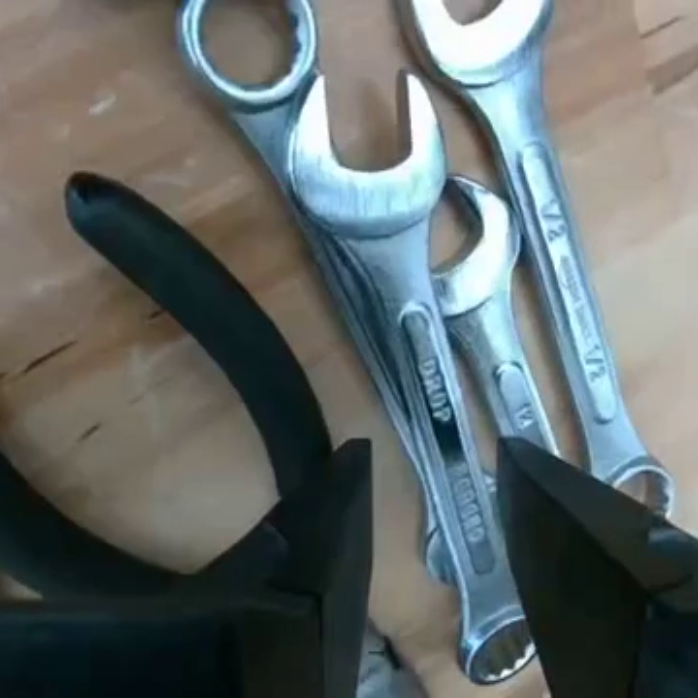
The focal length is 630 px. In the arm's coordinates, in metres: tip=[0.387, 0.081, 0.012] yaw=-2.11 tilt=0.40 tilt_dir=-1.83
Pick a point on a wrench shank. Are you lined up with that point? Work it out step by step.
Wrench shank: at (450, 487)
Spot straight below the gripper: (410, 442)
Gap right in the picture ~ 0.009 m
Gap up in the picture ~ -0.011 m
Picture right, in the arm's axes = (cos(yaw), sin(yaw)) = (cos(-2.11), sin(-2.11)) = (-0.513, -0.858)
Picture up, in the arm's axes = (-sin(yaw), cos(yaw)) = (0.858, -0.513)
Move = gap right * picture right + gap up * picture up = 0.009 * (-0.513, -0.858) + (-0.011) * (0.858, -0.513) = (-0.014, -0.002) m
Goal = tip + move = (0.387, 0.081) + (-0.014, -0.002) = (0.373, 0.079) m
Distance to move = sqrt((-0.014)**2 + (-0.002)**2) = 0.014 m
Lined up (within 0.02 m)? 0.014 < 0.02, so yes
